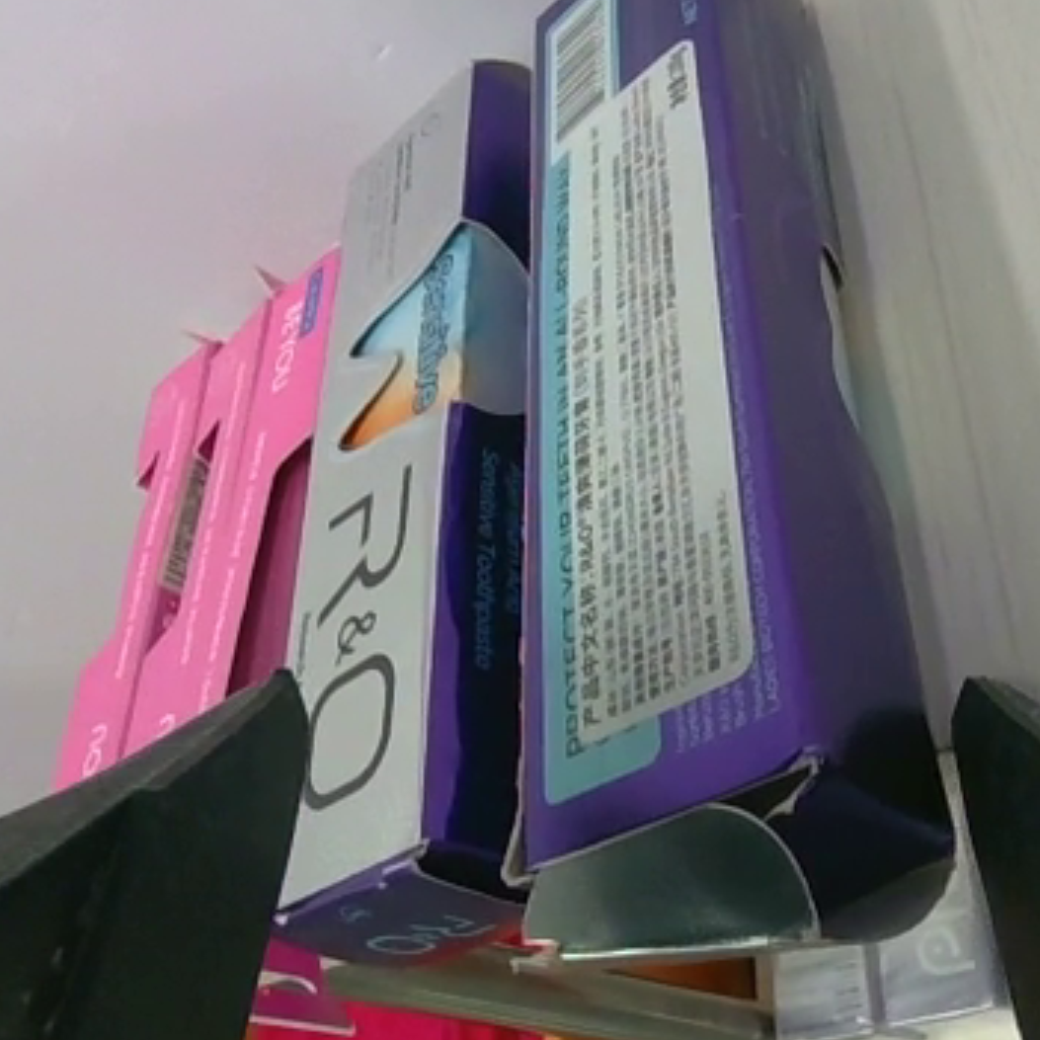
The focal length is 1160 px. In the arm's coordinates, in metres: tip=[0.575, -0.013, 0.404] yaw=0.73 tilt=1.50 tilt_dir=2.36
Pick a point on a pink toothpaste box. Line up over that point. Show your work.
Pink toothpaste box: at (170, 478)
Going straight down, the gripper lands at: (629, 709)
Gap right in the image ≈ -0.161 m
Gap up in the image ≈ 0.124 m
Image right, in the arm's axes = (cos(yaw), sin(yaw)) = (cos(0.73), sin(0.73)) = (0.745, 0.667)
Image up, in the arm's axes = (-sin(yaw), cos(yaw)) = (-0.667, 0.745)
Move = gap right × image right + gap up × image up = -0.161 × (0.745, 0.667) + 0.124 × (-0.667, 0.745) = (-0.203, -0.015) m
New position = tip + move = (0.575, -0.013) + (-0.203, -0.015) = (0.372, -0.028) m
Length of the move = √((-0.203)² + (-0.015)²) = 0.204 m
Lined up already (within 0.02 m)? 0.204 ≥ 0.02, so no
